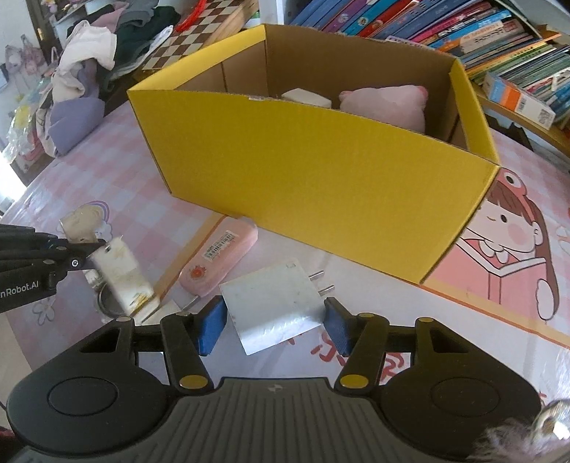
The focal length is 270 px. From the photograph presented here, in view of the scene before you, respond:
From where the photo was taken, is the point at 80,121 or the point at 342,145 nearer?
the point at 342,145

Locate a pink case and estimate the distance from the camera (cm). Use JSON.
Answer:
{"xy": [220, 261], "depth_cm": 18.9}

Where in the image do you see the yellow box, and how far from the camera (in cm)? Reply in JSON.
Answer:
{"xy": [319, 184], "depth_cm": 15.6}

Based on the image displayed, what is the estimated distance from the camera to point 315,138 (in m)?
0.131

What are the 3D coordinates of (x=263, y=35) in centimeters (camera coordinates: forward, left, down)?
(27.8, 2.4, -24.7)

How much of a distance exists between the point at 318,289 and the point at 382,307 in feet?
0.160

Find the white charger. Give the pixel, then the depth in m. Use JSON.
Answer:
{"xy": [275, 305], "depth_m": 0.132}

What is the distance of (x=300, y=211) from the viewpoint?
7.27 inches

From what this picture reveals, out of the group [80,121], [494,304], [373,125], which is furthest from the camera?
[80,121]

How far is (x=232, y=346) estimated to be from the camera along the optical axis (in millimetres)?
169

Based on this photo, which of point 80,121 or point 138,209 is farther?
point 80,121

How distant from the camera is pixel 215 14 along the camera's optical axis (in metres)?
0.402

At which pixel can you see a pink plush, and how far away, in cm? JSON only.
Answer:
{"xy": [385, 104], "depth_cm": 22.3}

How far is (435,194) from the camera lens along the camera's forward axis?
4.82 inches

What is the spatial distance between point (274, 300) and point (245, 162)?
8.9 centimetres

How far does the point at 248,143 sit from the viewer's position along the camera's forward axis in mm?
154

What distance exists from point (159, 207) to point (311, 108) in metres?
0.191

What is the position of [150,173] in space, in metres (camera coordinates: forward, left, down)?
(0.280, 0.153, -0.067)

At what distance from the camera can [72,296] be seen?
0.625 feet

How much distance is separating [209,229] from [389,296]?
0.155m

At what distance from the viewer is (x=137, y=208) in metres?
0.249
